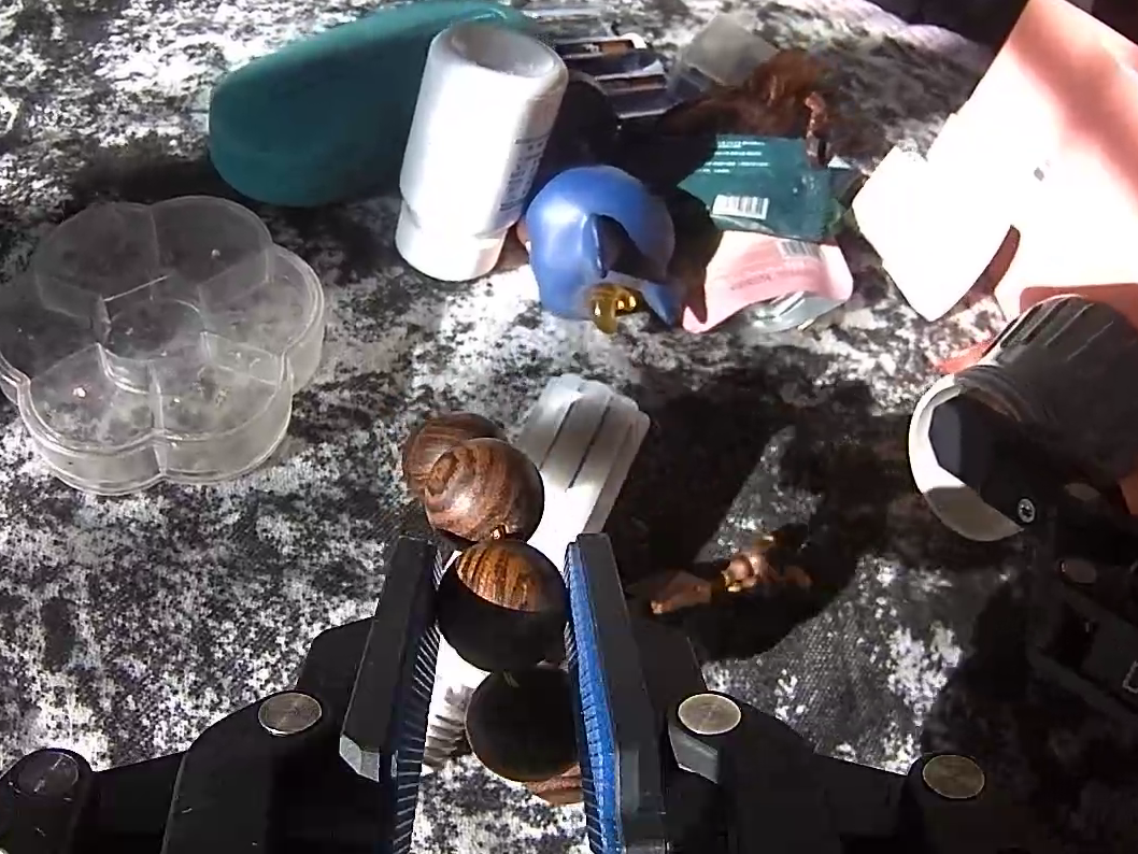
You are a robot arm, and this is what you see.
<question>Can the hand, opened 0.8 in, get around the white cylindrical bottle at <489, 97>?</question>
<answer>no</answer>
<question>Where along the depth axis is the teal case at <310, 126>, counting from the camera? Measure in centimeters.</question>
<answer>approx. 25.0 cm</answer>
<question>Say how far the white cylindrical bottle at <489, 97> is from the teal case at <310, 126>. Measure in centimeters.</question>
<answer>approx. 7.5 cm</answer>
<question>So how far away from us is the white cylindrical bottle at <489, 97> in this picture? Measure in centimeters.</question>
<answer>approx. 21.1 cm</answer>
